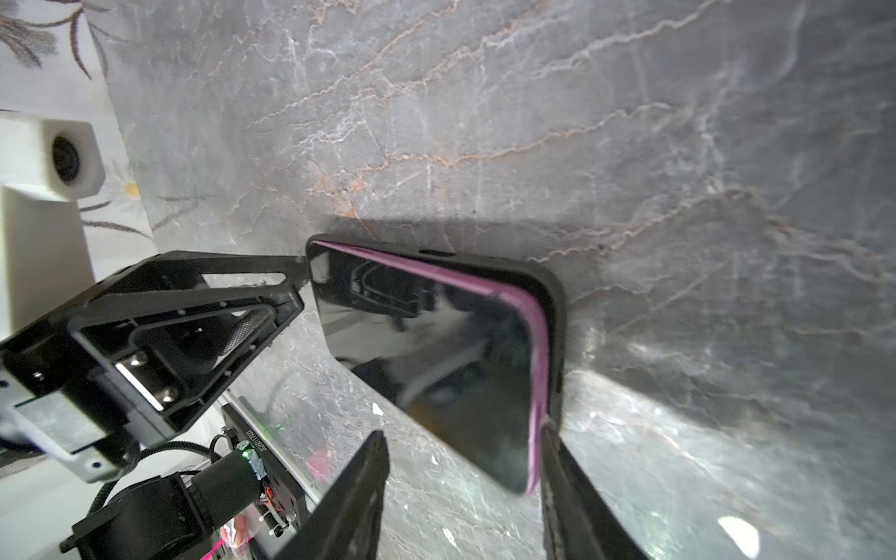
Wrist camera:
The forward offset of the phone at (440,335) from the gripper's fingertips along the tool axis is 4 centimeters.
From the hand's current position, the black case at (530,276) is to the right.
The forward distance from the fingertips along the approach axis to the black case is 3 centimeters.
Pointing the TCP at the black case means moving it in the image up.
